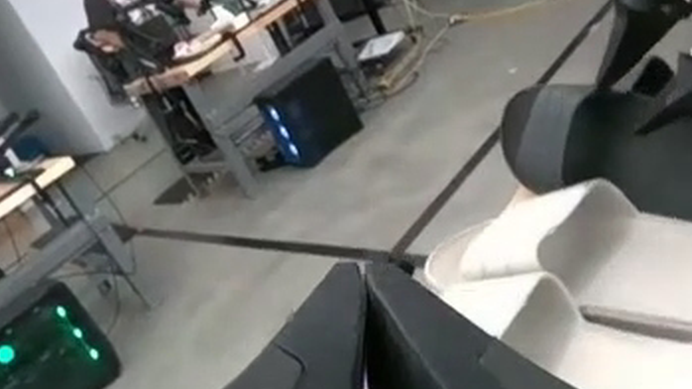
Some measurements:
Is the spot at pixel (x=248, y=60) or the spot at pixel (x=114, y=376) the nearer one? spot at pixel (x=114, y=376)
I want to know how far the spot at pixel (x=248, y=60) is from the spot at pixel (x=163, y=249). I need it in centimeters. 120
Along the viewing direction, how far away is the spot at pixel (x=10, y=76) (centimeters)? 492
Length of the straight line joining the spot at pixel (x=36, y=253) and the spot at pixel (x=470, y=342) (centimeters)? 307
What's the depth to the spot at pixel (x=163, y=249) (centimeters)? 363
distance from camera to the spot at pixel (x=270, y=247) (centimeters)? 305
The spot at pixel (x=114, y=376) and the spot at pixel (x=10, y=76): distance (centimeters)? 329
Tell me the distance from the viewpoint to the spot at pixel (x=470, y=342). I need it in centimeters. 8
